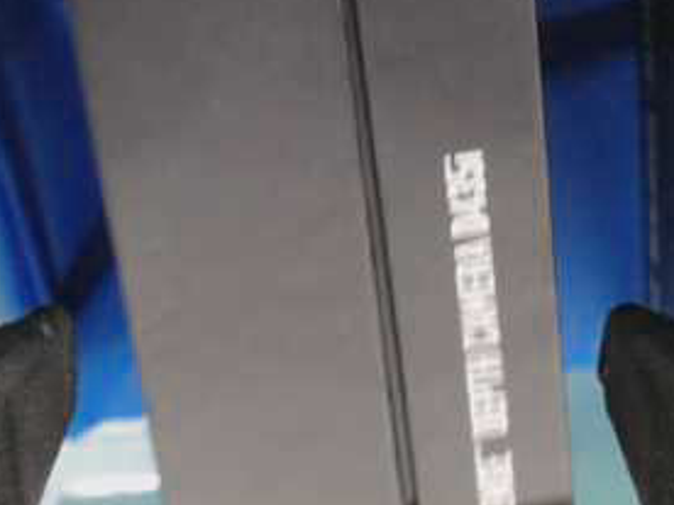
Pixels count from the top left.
Q1. Please tell me the depth of pixel (115, 98) as seen from the camera. A rough figure will do. Don't use digits.
A1. Seventeen centimetres

Q2. How far back from the lens is pixel (460, 325)? A rough figure will do. Don't use digits.
A2. Nineteen centimetres

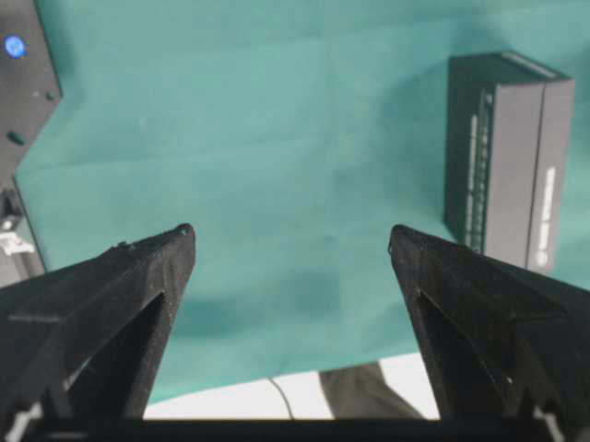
Q3. Please tell me the depth of pixel (139, 250) as seen from the camera. A rough figure will do. Don't use digits.
A3. Fourteen centimetres

Q4. How far back from the lens is pixel (218, 327)? A rough figure will do. Don't use digits.
A4. Fifty-two centimetres

